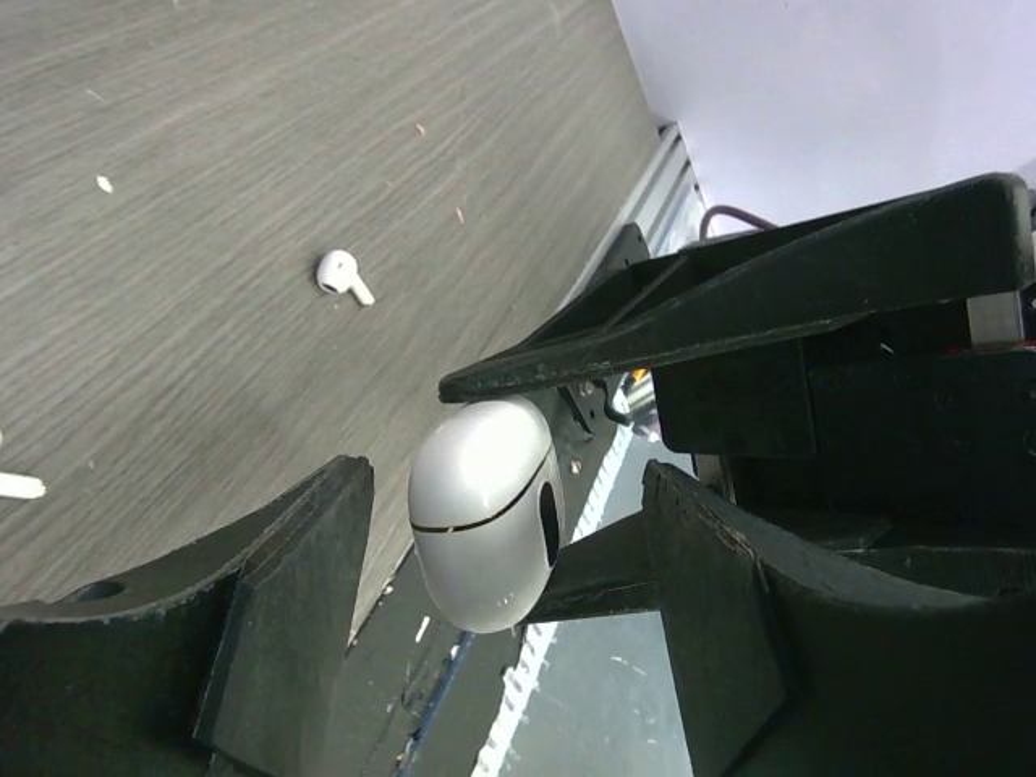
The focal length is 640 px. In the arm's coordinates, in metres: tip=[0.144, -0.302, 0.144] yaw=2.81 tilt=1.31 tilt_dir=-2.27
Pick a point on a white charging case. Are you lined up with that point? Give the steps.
White charging case: pixel (486, 534)
Where the gripper would land if it went straight down: (505, 469)
Offset right in the image ≈ -0.025 m
Offset up in the image ≈ -0.016 m
Image right, in the arm's axes = (cos(yaw), sin(yaw)) = (cos(2.81), sin(2.81)) = (-0.946, 0.326)
Image up, in the arm's axes = (-sin(yaw), cos(yaw)) = (-0.326, -0.946)
Move = offset right × image right + offset up × image up = -0.025 × (-0.946, 0.326) + (-0.016) × (-0.326, -0.946) = (0.029, 0.007) m
Goal = tip + move = (0.144, -0.302) + (0.029, 0.007) = (0.173, -0.295) m
Distance to move = √(0.029² + 0.007²) = 0.030 m
Lined up (within 0.02 m)? 0.030 ≥ 0.02, so no
